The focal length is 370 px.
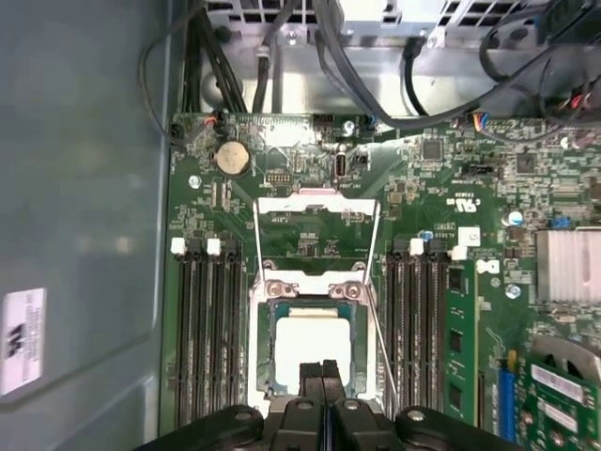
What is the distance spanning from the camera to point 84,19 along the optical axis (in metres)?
0.146

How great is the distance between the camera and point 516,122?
0.230m

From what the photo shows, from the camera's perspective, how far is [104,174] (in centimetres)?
16.2

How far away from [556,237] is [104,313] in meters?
0.244

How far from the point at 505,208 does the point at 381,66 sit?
121 mm

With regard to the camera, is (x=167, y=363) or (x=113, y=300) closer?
(x=113, y=300)

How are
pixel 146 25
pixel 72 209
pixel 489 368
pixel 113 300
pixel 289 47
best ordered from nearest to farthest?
1. pixel 72 209
2. pixel 113 300
3. pixel 146 25
4. pixel 489 368
5. pixel 289 47

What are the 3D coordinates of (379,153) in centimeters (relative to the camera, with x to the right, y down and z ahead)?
(5.0, -4.7, 23.0)

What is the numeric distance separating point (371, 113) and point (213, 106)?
0.360 feet

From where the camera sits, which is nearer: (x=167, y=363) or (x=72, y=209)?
(x=72, y=209)

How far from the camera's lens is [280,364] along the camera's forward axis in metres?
0.213

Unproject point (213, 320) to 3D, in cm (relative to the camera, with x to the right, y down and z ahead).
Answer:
(-5.0, 5.4, 22.0)

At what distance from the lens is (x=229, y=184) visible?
229mm

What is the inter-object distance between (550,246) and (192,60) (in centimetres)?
25.2

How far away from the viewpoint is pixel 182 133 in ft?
0.747

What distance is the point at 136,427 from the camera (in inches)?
8.02

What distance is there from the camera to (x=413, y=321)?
219 mm
